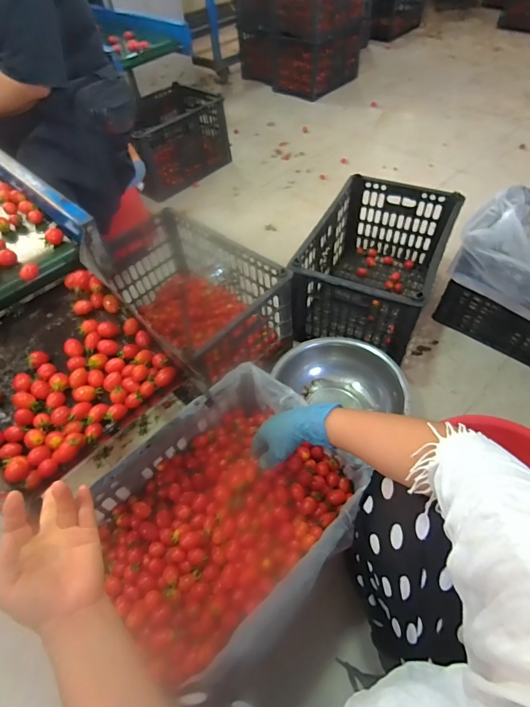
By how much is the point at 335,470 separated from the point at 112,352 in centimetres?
43.1

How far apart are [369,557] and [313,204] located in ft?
4.700

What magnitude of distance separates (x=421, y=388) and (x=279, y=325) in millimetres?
419

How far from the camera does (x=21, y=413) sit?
0.531 metres

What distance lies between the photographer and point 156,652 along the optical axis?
20.14 inches

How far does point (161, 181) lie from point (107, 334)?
124.6 centimetres

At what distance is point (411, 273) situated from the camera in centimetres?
122.2

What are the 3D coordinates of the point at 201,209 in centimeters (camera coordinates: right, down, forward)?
(-26.4, -59.7, 155.1)

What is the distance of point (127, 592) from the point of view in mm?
560

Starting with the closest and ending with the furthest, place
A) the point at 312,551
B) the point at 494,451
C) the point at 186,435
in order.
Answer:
1. the point at 494,451
2. the point at 312,551
3. the point at 186,435

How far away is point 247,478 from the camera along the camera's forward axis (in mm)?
622

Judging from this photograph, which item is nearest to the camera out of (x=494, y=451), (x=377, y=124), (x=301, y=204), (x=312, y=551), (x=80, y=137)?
(x=494, y=451)

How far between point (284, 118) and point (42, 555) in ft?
7.712

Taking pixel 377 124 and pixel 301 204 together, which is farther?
pixel 377 124

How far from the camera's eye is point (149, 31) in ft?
4.925

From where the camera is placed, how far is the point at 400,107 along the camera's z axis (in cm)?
204.3

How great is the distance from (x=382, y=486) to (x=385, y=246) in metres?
0.993

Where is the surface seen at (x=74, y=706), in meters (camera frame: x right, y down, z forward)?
(-0.154, 0.286, 0.304)

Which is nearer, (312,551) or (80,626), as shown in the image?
(80,626)

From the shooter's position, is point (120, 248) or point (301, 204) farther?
point (301, 204)

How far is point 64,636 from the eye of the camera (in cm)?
32.0

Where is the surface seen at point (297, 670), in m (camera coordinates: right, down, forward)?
(0.057, 0.559, 0.661)

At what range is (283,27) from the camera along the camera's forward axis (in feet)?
6.351
